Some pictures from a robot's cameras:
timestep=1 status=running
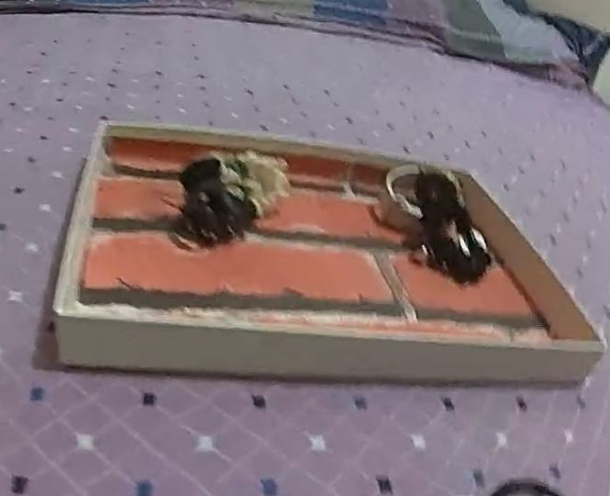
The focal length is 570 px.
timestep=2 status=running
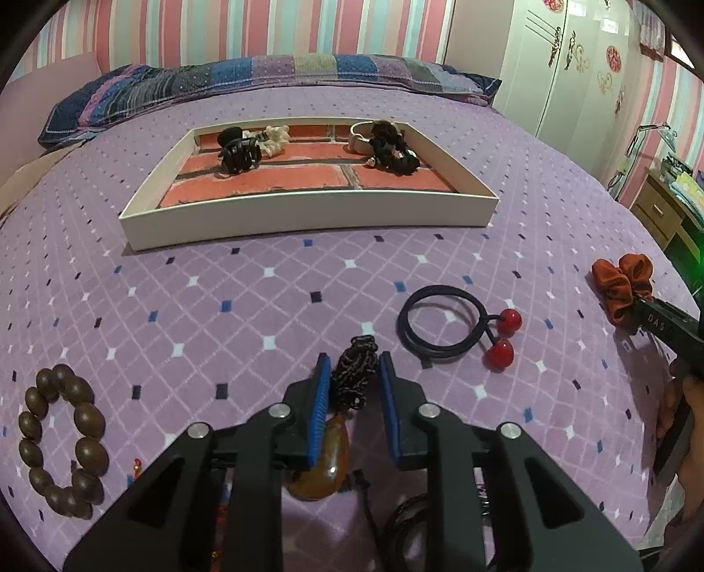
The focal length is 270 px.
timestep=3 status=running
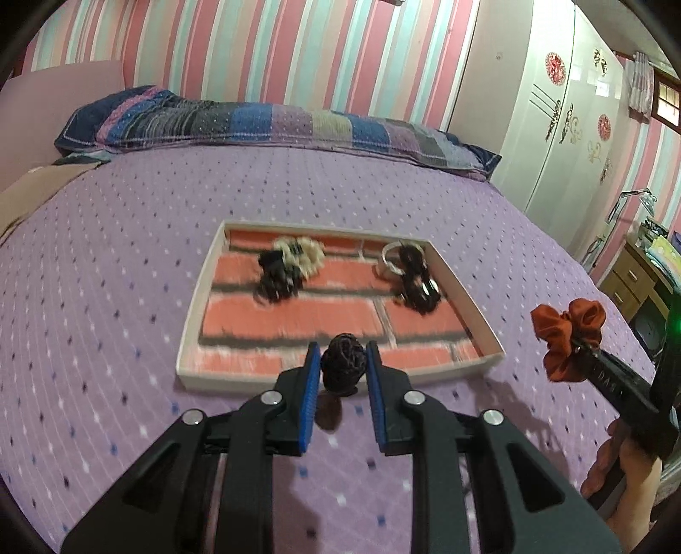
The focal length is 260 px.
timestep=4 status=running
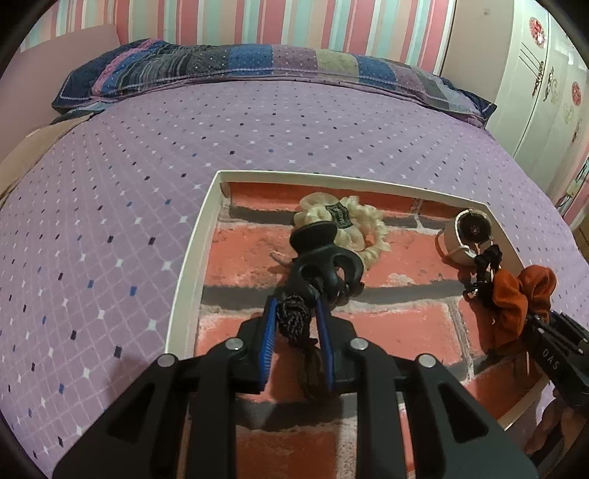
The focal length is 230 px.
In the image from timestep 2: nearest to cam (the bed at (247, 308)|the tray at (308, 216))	the bed
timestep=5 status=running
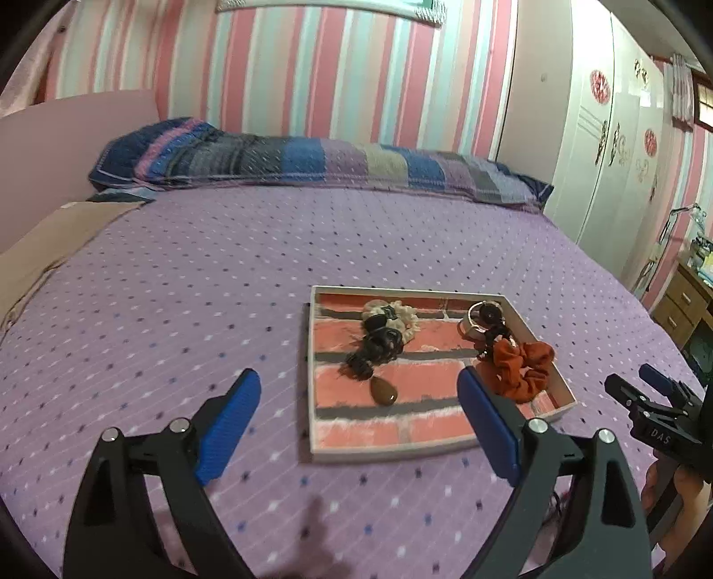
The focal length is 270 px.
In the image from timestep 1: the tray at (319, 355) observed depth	277 mm
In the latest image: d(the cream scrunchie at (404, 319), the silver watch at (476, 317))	130 mm
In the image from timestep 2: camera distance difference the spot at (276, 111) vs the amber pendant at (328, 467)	380 mm
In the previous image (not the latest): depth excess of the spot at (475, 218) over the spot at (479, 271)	31 mm
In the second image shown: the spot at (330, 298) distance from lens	158 mm
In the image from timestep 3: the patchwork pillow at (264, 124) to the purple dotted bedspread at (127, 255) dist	788 mm
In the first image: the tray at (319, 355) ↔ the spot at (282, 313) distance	57 mm
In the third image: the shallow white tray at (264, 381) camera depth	183 mm
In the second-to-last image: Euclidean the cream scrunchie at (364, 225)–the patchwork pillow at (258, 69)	767 mm
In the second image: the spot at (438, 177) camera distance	305 mm
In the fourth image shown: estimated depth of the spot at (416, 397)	51 mm
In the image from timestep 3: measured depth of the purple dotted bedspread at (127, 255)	294 mm
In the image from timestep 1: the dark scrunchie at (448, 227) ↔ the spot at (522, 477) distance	213 mm
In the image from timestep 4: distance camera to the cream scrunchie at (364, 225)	178 mm
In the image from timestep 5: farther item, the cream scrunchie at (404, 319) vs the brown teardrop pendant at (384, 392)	the cream scrunchie
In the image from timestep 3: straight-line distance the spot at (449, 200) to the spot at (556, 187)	1272 mm
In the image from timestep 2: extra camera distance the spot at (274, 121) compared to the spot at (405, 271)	143 mm
